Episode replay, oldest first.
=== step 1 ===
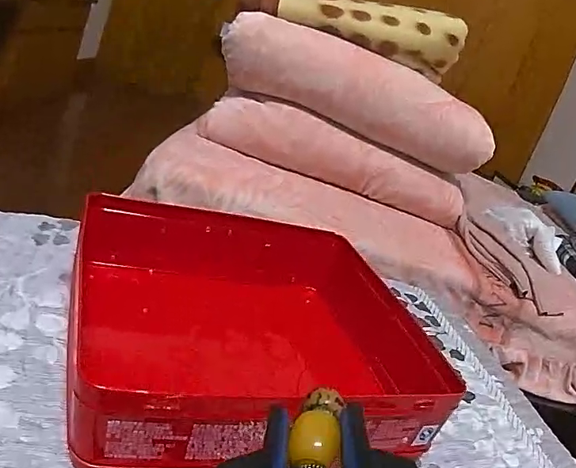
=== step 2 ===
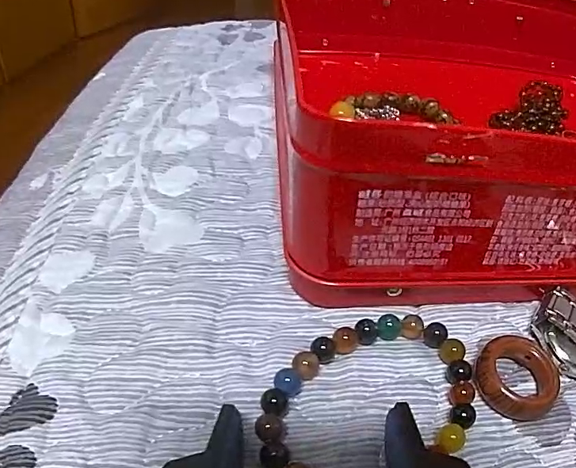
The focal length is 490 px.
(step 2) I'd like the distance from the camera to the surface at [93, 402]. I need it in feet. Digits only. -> 0.4
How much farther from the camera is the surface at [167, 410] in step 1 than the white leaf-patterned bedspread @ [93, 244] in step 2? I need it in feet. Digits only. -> 0.1
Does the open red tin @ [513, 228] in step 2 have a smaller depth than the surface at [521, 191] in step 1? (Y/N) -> Y
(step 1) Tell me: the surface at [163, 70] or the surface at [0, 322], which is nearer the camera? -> surface at [0, 322]
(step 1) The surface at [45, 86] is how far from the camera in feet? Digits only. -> 7.7
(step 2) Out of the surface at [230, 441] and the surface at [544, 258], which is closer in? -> surface at [230, 441]
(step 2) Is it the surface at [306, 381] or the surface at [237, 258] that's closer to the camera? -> surface at [306, 381]
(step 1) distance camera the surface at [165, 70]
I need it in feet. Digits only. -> 12.2
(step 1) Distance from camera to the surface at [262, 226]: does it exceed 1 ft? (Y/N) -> Y
